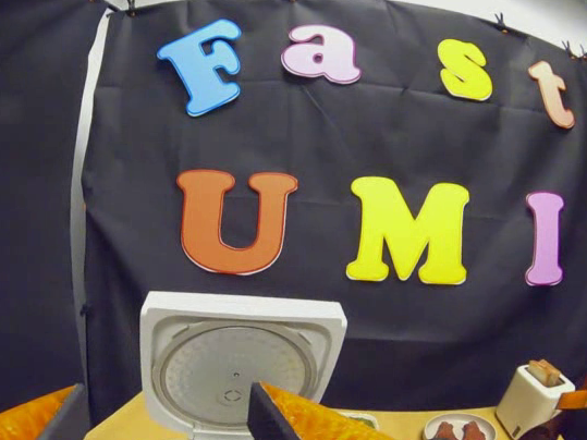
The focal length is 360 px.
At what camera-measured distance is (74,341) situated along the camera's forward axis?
802mm

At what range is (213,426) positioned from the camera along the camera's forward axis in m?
0.379

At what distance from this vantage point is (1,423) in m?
0.066

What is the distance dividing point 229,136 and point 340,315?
690 millimetres

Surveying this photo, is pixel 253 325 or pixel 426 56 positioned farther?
pixel 426 56

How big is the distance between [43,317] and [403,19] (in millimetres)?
1458

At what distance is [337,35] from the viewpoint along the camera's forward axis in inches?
35.01

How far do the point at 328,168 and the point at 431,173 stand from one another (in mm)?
285

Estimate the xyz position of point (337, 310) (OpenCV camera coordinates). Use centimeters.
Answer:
(5.2, 11.0, 37.0)

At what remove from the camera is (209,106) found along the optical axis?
2.969ft

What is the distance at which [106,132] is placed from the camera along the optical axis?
2.885 ft

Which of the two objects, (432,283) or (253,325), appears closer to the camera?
(253,325)

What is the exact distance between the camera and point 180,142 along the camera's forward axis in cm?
90.3

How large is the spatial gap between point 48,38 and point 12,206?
565mm

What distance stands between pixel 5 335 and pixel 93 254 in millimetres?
368

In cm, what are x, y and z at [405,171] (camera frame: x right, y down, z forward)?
(30.2, -14.2, 87.9)

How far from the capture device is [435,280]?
85.7 cm

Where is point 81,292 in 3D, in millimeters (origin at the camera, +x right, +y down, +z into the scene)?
(-606, 241, 848)

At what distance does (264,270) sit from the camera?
872 mm

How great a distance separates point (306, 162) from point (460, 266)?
51.3 cm
